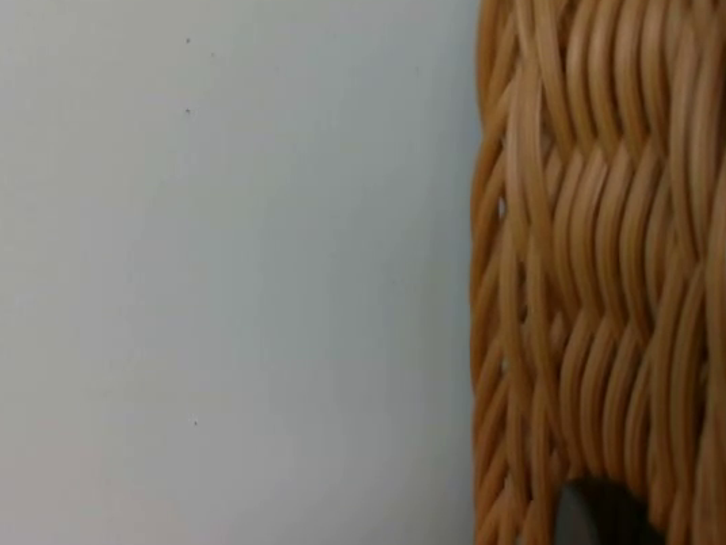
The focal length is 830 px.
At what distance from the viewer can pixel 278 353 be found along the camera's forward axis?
8.80 inches

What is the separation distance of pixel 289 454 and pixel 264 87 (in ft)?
0.325

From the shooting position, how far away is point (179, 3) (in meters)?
0.199

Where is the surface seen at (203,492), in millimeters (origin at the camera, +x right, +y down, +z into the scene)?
(-42, 58, 217)

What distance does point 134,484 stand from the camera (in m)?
0.205

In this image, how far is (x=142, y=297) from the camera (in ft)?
0.664

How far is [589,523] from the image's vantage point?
10.1 cm

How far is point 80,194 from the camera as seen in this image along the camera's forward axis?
192mm

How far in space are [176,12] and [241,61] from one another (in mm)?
19

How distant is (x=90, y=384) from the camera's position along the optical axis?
0.646 feet

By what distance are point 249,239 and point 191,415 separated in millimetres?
48

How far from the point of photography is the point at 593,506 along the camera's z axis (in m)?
0.105

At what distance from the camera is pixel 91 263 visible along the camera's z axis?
7.67 inches

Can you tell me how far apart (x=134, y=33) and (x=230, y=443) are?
0.347 feet

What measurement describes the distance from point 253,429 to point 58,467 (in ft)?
0.167

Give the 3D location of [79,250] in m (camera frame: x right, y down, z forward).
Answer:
(-0.066, -0.005, 0.193)

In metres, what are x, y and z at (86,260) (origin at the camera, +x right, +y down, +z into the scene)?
(-0.065, -0.003, 0.194)

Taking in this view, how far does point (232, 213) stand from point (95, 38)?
0.051 meters
